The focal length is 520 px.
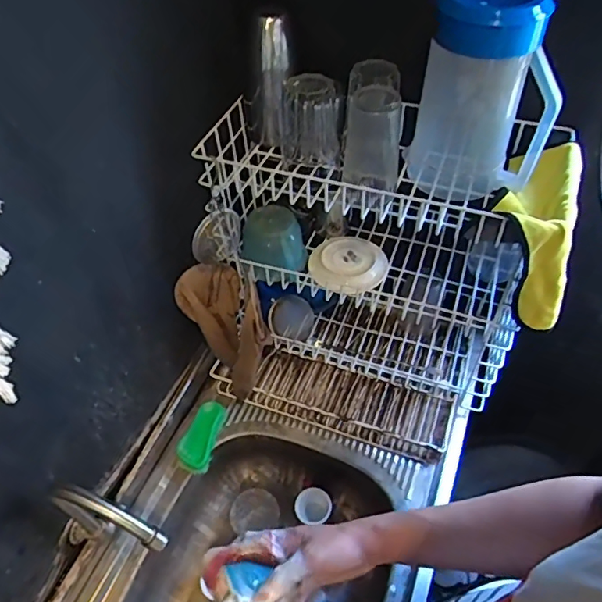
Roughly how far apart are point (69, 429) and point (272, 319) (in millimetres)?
435

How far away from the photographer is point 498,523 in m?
0.517

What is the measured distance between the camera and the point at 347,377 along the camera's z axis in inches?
38.54

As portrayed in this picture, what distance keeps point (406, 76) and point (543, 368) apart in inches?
31.26

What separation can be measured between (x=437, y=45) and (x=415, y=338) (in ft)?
1.856

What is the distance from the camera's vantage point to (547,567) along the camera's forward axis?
32.5 centimetres

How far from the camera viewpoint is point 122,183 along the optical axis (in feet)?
2.161

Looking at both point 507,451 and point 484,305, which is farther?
point 507,451

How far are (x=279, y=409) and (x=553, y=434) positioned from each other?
2.490 feet

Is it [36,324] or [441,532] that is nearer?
[441,532]

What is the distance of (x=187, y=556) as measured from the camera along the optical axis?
913mm

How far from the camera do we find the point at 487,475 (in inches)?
48.05

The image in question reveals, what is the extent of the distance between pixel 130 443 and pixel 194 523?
22.5cm

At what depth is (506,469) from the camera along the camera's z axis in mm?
1210

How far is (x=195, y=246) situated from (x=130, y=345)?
0.570ft

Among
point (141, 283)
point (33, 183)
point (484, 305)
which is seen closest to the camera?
point (33, 183)

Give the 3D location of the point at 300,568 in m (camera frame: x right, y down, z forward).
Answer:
(-0.001, 0.273, 0.532)

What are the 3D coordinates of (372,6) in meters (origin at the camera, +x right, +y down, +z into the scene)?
(0.086, -0.351, 0.610)

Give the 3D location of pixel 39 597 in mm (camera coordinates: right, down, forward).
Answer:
(-353, 401, 712)

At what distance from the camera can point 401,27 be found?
0.605 m

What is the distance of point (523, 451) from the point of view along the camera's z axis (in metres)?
1.191

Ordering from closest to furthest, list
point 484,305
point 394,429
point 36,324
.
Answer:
point 36,324 → point 394,429 → point 484,305

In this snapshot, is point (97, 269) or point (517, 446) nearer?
point (97, 269)
